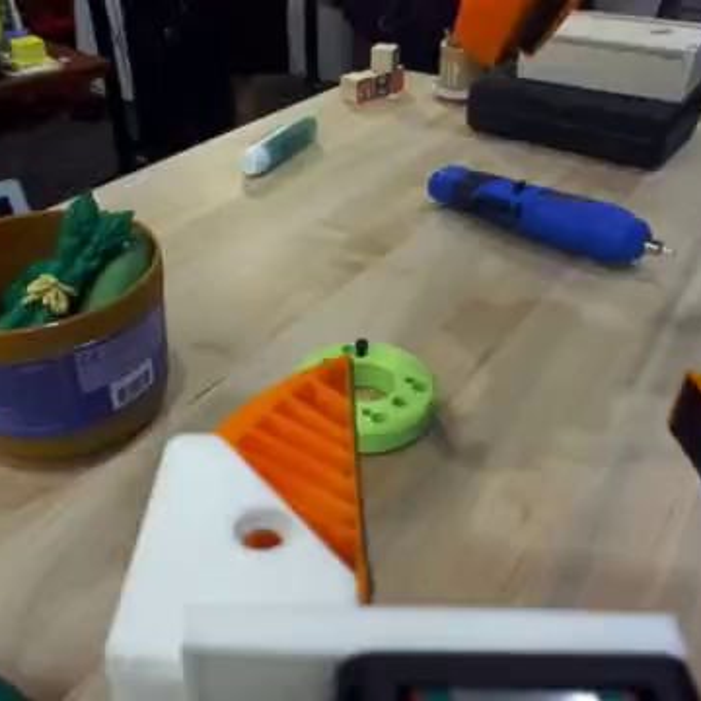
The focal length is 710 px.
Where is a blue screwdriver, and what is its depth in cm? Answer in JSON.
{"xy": [581, 224], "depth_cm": 57.4}
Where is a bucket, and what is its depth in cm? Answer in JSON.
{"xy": [53, 388], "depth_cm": 36.2}
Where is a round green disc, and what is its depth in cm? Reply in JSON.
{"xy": [396, 386], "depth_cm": 42.8}
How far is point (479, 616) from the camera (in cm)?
10.4
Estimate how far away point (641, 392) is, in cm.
45.4
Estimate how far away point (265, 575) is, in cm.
11.5
